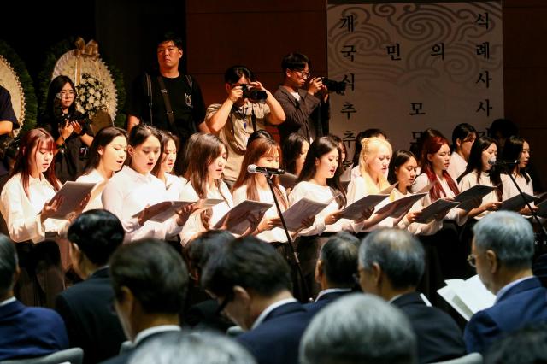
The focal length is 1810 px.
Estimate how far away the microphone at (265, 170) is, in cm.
976.5
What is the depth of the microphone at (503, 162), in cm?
1193.5
